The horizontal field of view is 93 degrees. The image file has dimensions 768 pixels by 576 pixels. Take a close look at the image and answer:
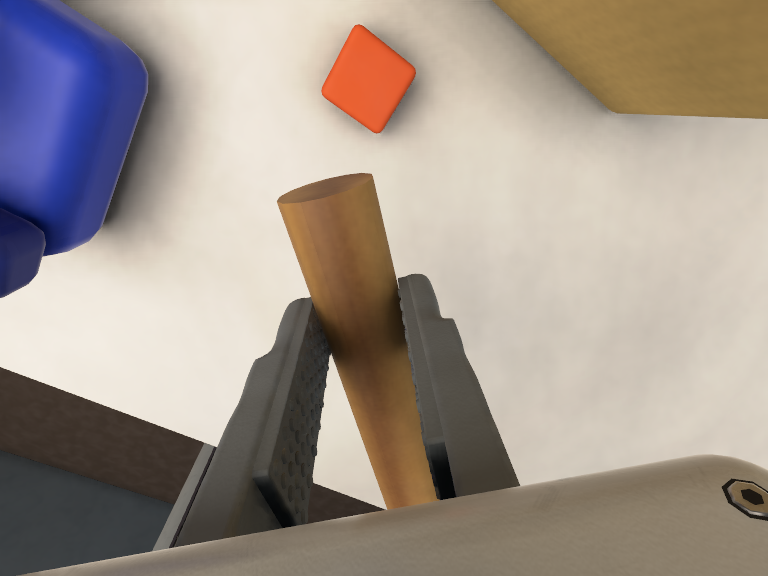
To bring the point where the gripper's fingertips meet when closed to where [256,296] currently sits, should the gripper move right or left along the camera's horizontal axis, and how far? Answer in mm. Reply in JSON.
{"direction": "left", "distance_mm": 90}

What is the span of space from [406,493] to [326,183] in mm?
130

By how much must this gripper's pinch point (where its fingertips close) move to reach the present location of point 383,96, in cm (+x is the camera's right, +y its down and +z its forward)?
(0.8, -10.8, 5.4)

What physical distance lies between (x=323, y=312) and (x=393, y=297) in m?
0.02

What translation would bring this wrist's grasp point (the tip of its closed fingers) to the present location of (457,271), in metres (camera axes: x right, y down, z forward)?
(0.064, -0.015, 0.131)

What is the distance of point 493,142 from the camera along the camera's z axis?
0.24 m

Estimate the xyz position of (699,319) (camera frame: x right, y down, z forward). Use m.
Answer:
(0.265, 0.026, 0.306)

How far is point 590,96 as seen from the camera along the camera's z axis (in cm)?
22.6

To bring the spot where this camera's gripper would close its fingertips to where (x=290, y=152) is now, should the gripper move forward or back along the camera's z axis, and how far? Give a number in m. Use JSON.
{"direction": "forward", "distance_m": 0.088}

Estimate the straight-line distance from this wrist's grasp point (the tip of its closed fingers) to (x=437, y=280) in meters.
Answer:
0.14

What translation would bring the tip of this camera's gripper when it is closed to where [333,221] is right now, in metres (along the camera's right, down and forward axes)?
(-0.006, -0.021, -0.046)

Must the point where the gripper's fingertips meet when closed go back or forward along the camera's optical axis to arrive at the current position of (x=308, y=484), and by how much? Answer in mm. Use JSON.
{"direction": "back", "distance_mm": 60}

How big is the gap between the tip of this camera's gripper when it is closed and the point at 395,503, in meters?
0.10

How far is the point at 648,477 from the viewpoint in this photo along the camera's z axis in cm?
4.1

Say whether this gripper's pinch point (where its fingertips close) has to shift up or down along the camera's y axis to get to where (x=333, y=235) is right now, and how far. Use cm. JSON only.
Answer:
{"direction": "up", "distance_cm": 1.7}

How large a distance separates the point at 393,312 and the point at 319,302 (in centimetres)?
2.4

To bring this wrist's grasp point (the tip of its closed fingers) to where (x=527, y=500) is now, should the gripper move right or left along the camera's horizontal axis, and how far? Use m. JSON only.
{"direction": "right", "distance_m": 0.025}

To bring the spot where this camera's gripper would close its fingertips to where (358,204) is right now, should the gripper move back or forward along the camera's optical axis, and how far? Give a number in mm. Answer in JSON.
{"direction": "back", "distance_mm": 44}

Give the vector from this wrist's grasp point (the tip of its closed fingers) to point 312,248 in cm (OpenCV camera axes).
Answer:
(-1.2, -1.4, -4.1)

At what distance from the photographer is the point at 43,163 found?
18.1cm
